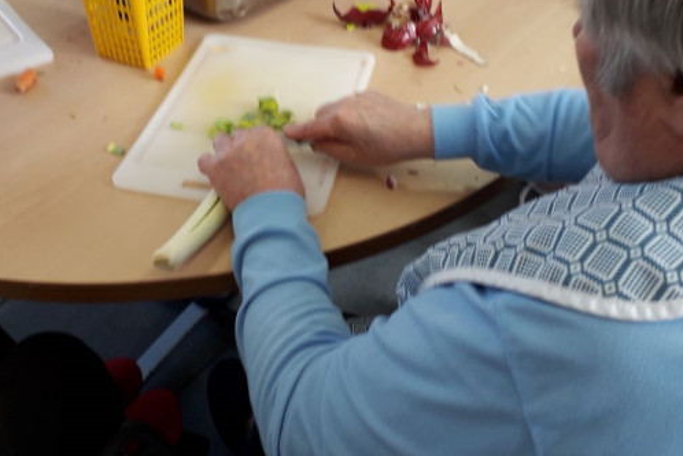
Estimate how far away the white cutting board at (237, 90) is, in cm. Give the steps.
Edge pixels: (123, 156), (334, 182)
Real size: about 25.8 cm
Apparent size = sqrt((334 - 123)^2 + (182 - 156)^2) = 213 px
Focal length: about 770 px
Distance from the camera = focal length * real size / apparent size = 770 * 25.8 / 213 = 93.3 cm
